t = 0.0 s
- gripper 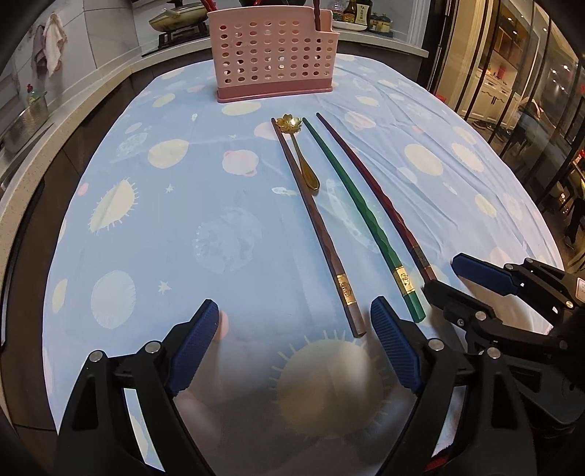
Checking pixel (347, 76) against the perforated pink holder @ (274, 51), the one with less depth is the perforated pink holder @ (274, 51).
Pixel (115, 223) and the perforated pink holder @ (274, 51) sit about 28.5 centimetres from each other.
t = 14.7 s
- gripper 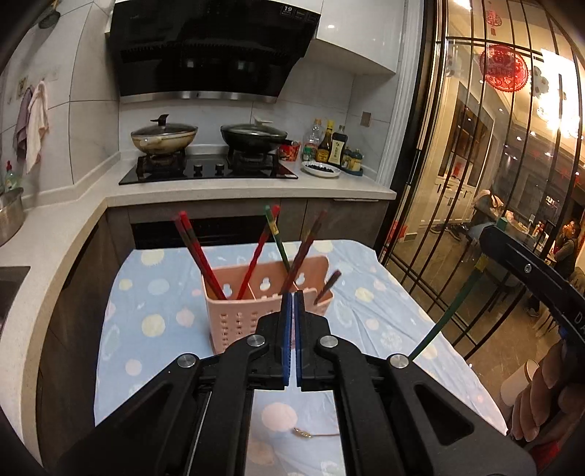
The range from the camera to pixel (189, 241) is 23.5 centimetres.
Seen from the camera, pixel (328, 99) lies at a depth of 127.3 centimetres.
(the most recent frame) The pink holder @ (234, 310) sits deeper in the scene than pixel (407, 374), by 19.0 centimetres.
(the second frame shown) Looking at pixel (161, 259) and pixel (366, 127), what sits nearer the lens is pixel (161, 259).
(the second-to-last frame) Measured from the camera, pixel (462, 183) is 20.2 centimetres away.
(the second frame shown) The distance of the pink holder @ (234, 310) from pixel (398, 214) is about 116.2 centimetres.
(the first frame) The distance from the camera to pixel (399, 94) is 33.2 centimetres.
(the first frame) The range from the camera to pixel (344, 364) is 11.1 centimetres.
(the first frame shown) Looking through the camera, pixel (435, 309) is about 12.7 centimetres away.
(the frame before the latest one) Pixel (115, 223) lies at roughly 15.8 centimetres from the camera.
